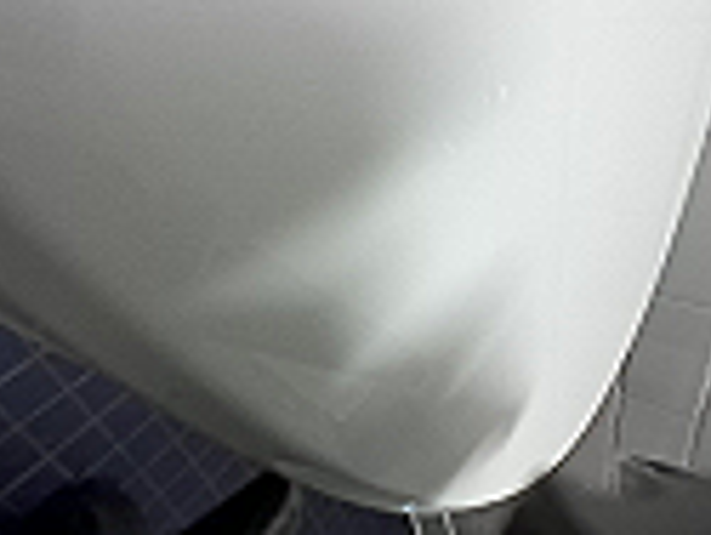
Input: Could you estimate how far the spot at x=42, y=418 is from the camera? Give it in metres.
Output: The range from the camera to the spot at x=42, y=418 is 0.517 m.
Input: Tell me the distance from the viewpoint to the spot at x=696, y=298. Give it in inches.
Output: Relative to the camera, the spot at x=696, y=298 sits at a depth of 15.7 in.
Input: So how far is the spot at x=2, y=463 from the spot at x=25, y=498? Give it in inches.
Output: A straight line from the spot at x=2, y=463 to the spot at x=25, y=498 would be 1.9 in long.
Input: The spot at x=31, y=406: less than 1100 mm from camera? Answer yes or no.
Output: Yes.
